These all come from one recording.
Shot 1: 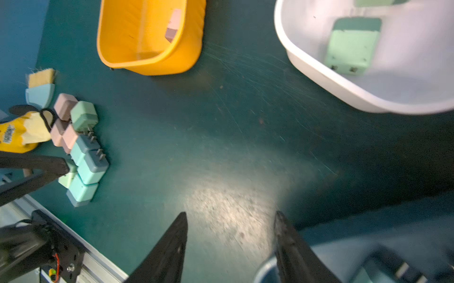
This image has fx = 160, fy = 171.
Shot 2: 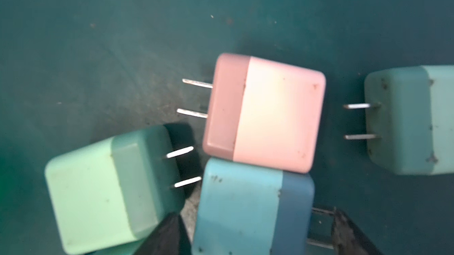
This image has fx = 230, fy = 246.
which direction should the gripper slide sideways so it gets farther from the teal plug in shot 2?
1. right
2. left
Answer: 2
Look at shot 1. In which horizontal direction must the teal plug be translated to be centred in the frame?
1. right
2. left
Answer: 1
